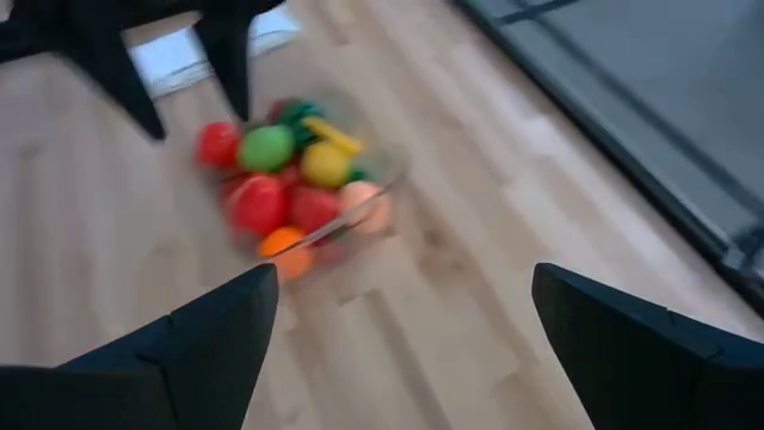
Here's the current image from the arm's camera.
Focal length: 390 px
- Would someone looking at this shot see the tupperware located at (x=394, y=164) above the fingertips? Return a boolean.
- True.
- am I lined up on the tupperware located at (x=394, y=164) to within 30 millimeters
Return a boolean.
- False
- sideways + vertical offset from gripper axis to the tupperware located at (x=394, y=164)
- The gripper should go 6 millimeters to the right and 54 millimeters down.
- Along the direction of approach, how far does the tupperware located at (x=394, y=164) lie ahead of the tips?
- It's 369 millimeters.
